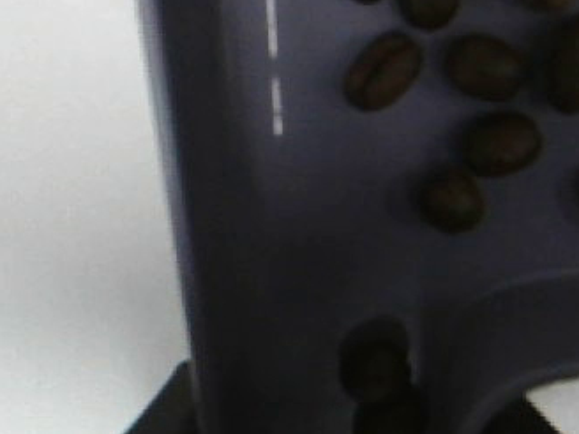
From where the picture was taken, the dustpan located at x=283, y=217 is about 12.3 cm away.
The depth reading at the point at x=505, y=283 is 12.3 cm.
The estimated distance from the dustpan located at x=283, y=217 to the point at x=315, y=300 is 1.3 cm.
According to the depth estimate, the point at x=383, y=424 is 12.1 cm from the camera.
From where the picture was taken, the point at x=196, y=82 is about 11.8 cm away.
